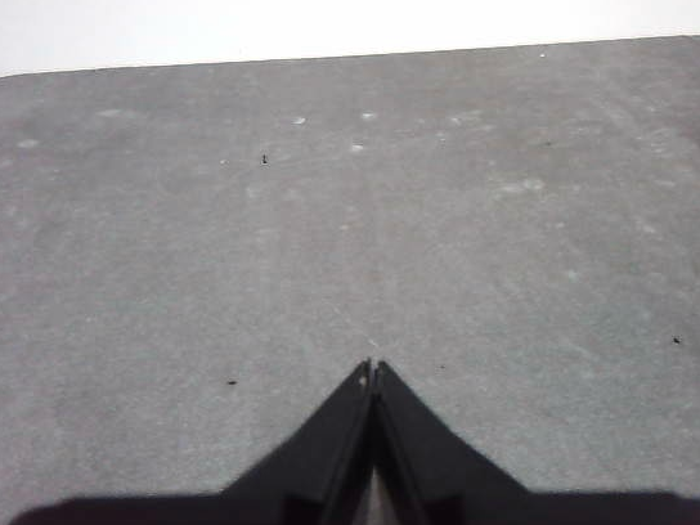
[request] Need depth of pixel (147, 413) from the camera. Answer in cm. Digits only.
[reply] 26.3
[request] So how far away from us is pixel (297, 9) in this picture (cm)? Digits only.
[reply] 65.7
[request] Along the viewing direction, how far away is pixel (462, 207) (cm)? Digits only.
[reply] 39.9
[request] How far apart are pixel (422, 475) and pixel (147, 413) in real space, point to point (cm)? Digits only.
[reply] 21.0
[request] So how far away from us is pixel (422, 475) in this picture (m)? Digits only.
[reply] 0.083
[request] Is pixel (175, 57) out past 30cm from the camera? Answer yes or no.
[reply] Yes.
